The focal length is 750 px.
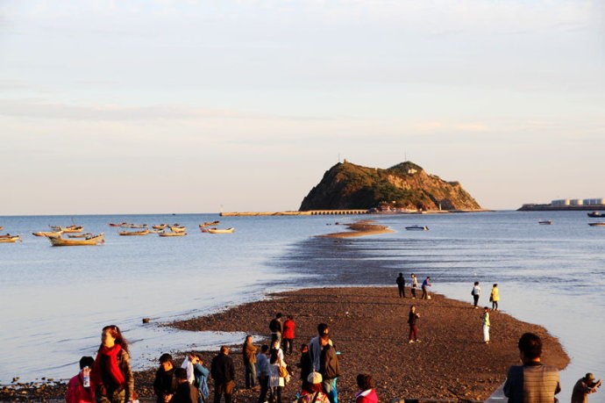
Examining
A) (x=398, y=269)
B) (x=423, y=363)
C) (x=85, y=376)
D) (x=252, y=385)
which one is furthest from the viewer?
(x=398, y=269)

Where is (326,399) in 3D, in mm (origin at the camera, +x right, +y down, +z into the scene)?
(360, 2959, 11188)

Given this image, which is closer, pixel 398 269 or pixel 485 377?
pixel 485 377

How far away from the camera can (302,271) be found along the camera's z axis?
59.7 meters

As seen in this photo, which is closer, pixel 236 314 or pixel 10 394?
pixel 10 394

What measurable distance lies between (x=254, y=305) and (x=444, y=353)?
1589 centimetres

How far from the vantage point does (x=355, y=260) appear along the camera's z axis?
6912 centimetres

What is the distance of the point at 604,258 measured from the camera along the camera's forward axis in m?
72.1

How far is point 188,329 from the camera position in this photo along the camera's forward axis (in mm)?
30703

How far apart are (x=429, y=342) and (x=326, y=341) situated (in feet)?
43.5

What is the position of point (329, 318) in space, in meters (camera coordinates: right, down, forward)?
(1.14, 4.95, 31.83)

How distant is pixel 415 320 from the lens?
82.3ft

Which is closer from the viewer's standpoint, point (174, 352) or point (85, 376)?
point (85, 376)

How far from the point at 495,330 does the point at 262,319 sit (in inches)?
392

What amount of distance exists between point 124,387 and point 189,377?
3814mm

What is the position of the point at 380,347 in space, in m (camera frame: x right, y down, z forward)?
(2.57, 4.82, 24.81)

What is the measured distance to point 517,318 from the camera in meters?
32.2

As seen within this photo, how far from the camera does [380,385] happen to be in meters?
18.8

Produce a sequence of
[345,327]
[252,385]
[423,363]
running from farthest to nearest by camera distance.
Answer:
[345,327]
[423,363]
[252,385]

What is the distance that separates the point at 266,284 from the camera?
164ft

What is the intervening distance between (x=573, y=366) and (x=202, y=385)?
40.4 ft

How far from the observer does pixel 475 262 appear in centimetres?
6581

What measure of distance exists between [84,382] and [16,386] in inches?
427
